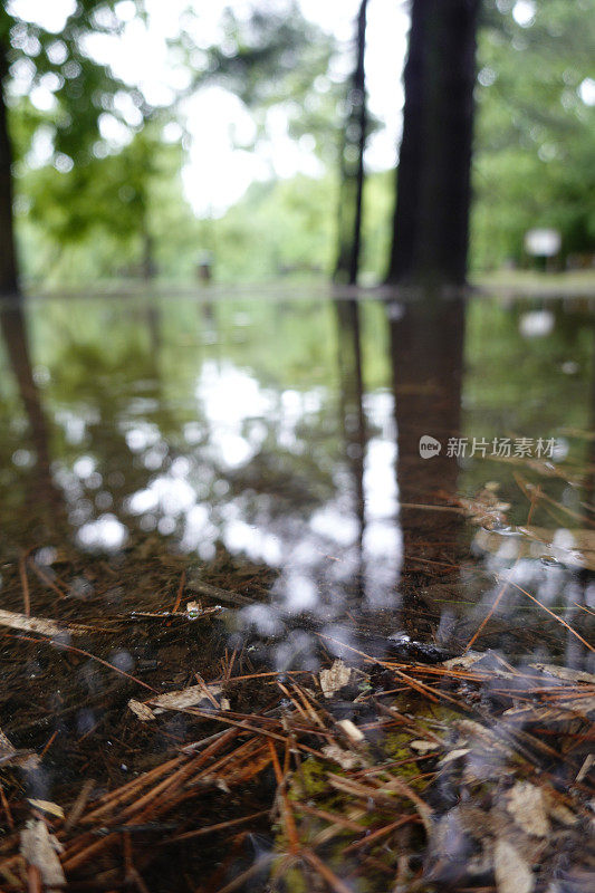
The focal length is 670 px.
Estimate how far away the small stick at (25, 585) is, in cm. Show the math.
Edge pixels: (21, 555), (28, 617)
Actual size ≈ 3.3 cm
Size in pixels = √((28 - 21)² + (617 - 555)²) = 62 px
Depth = focal length · actual size / size in pixels = 670 · 3.3 / 62 = 35.7 cm
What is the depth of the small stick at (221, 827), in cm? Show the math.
Edge pixels: (164, 842), (268, 813)
Actual size ≈ 3.2 cm
Size in pixels = √((268 - 164)² + (842 - 813)²) = 108 px
Depth = focal length · actual size / size in pixels = 670 · 3.2 / 108 = 19.9 cm
